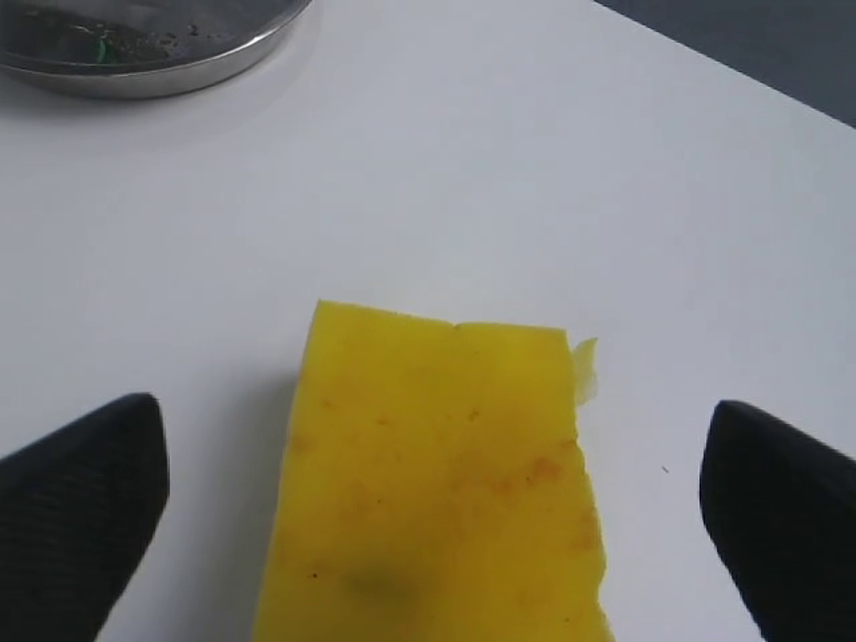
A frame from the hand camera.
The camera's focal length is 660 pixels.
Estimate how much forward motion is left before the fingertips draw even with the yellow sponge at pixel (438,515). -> Around 71mm
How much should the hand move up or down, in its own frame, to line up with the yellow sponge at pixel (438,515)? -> 65mm down
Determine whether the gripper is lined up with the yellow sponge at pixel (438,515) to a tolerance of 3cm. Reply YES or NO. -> NO
